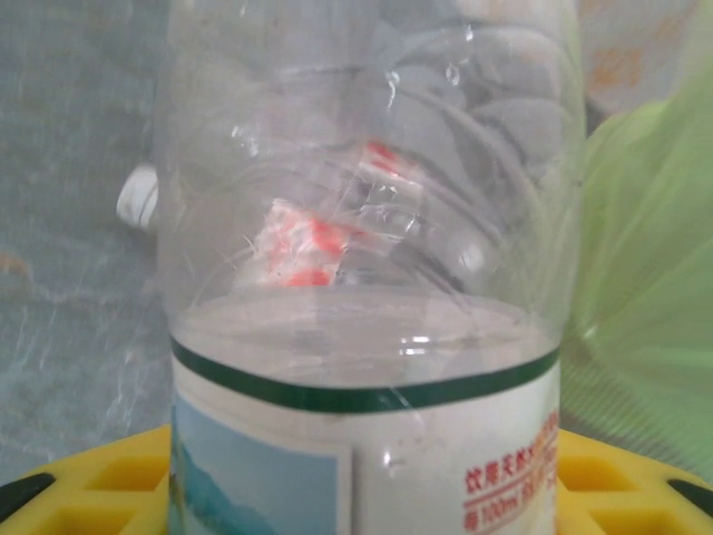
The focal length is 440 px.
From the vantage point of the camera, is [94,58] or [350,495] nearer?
[350,495]

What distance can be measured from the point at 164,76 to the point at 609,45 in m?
0.430

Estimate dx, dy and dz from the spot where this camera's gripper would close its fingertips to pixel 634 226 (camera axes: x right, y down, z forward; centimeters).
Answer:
(11.9, -5.2, 9.0)

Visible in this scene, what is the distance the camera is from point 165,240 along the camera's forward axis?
26.7 cm

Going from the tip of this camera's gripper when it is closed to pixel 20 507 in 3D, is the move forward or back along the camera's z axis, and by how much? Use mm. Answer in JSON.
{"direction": "back", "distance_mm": 37}

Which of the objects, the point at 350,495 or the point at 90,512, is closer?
the point at 350,495

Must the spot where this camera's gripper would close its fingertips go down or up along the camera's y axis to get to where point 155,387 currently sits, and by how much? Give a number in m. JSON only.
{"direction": "down", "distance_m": 0.033}

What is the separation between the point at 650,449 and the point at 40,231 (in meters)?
0.340

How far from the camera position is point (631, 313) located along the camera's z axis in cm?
18.3

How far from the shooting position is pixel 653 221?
0.174 m

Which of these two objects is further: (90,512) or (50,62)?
(50,62)

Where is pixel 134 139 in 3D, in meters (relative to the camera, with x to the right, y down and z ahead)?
(-0.140, -0.083, 0.282)

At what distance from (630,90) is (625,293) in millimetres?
399

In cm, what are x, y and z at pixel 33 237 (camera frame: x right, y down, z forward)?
(-17.9, -1.7, 24.4)

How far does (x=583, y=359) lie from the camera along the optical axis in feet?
0.726

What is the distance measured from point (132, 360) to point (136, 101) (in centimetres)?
16.9

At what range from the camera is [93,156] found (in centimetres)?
26.9

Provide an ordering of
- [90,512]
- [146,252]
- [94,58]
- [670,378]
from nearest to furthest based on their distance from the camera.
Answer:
[90,512]
[670,378]
[146,252]
[94,58]

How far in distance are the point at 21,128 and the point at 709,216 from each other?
343 mm

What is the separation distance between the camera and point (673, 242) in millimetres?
163

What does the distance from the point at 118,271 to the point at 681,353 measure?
0.278m

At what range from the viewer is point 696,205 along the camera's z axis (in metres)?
0.156

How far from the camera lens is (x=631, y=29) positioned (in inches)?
16.74

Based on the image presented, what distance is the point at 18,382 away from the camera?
0.223 m

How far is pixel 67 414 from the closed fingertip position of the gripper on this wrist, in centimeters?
20.5

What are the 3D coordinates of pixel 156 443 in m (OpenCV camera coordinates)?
(-0.033, 0.030, 0.075)

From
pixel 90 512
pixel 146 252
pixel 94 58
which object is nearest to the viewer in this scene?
pixel 90 512
